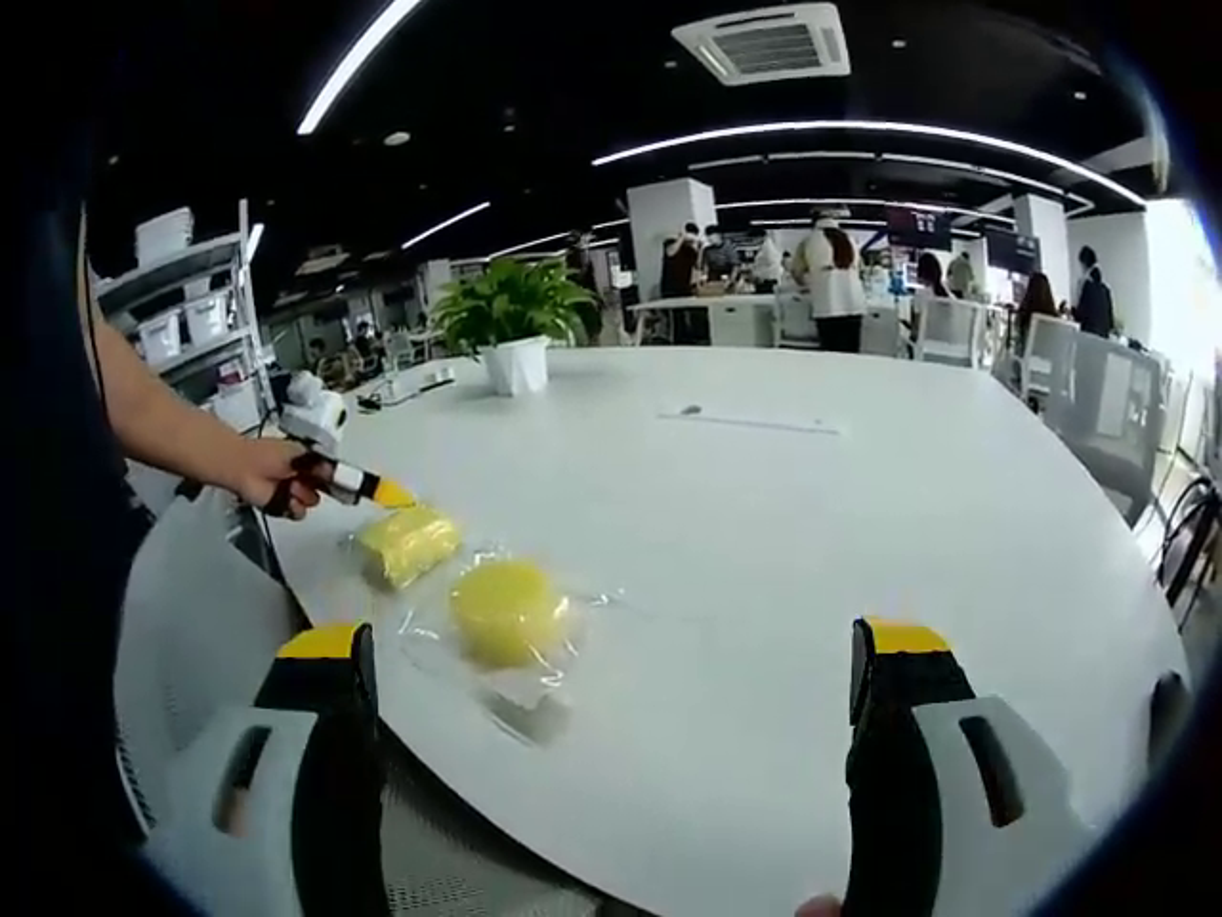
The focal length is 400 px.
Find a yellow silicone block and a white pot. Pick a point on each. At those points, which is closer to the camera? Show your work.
Yellow silicone block: pixel (510, 616), depth ~ 23.4 cm
White pot: pixel (516, 363), depth ~ 87.3 cm
Compare the depths: 23.4 < 87.3
Closer: yellow silicone block
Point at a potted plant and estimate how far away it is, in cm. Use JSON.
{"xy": [499, 316], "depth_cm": 78.2}
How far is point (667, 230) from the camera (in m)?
5.166
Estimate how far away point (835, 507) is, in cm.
35.4
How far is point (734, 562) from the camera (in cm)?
31.2
